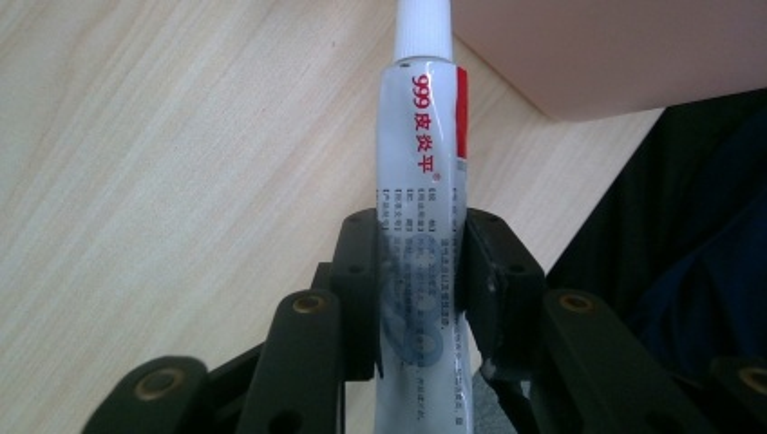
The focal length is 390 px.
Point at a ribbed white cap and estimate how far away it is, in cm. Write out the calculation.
Pixel: (424, 31)
Endpoints: (397, 30), (451, 30)
Apparent size = 451 - 397 = 54 px
Physical size ~ 1.4 cm
Depth = focal length * physical size / apparent size = 390 * 1.4 / 54 = 10.1 cm
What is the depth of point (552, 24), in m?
0.14
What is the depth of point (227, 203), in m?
0.18
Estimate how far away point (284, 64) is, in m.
0.18
